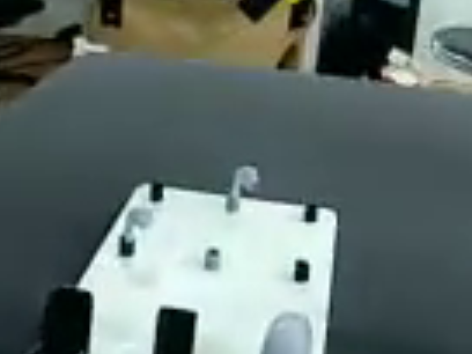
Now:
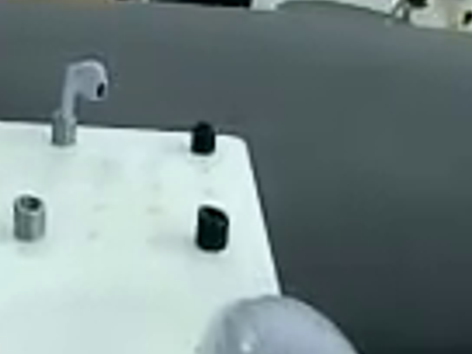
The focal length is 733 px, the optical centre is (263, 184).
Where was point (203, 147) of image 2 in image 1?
[310, 218]
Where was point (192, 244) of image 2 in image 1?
[292, 279]
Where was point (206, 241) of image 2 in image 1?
[298, 278]
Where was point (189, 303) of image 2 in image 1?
[285, 309]
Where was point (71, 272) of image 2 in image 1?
[233, 288]
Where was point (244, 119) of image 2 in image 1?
[350, 194]
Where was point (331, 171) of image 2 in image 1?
[387, 236]
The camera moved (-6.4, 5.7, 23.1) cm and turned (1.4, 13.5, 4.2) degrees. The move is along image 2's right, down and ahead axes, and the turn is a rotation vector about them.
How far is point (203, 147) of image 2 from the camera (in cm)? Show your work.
In image 1: (310, 218)
Lens distortion: small
With the camera's turn undone = (310, 218) rotated by (-1.4, -13.5, -4.2) degrees = (139, 239)
Disparity in y = 239 - 147 = 92 px
Pixels from centre = 239 - 184 = 55 px
Depth = (focal length × move down - pixels from centre × move ahead) / disparity = (733 × 5.7 - 55 × 23.1) / 92 = (4178.1 - 1270.5) / 92 = 2907.6 / 92 = 31.6 cm
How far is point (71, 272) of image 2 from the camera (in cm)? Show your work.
In image 1: (233, 288)
Lens distortion: too large to triangulate
Depth ≈ 21.7 cm
